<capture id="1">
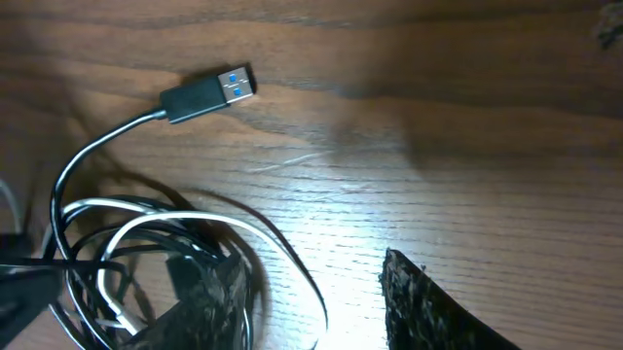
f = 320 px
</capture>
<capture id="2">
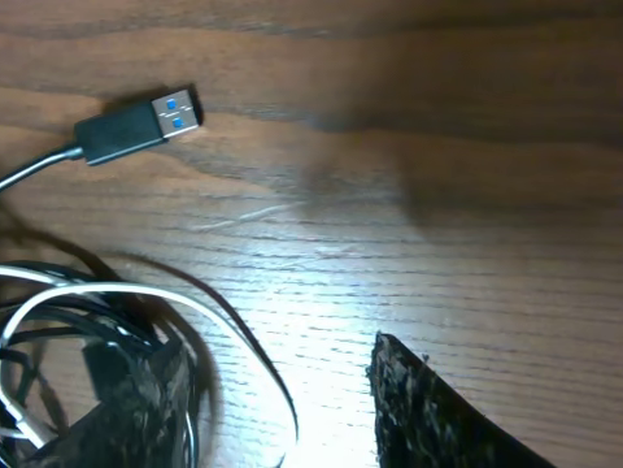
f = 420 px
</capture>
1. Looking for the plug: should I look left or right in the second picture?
left
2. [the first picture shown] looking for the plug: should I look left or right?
left
